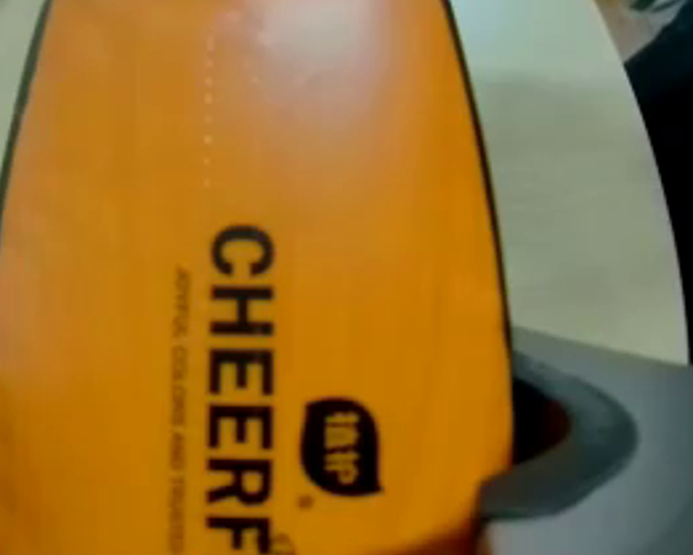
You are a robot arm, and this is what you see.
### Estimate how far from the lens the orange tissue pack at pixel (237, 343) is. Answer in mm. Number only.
74

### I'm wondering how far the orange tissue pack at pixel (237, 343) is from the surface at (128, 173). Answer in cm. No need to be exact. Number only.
4

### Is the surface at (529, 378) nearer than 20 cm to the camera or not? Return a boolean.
true

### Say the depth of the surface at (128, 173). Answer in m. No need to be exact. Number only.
0.07

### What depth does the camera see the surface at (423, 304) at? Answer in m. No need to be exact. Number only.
0.09

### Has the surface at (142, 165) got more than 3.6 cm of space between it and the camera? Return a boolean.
true

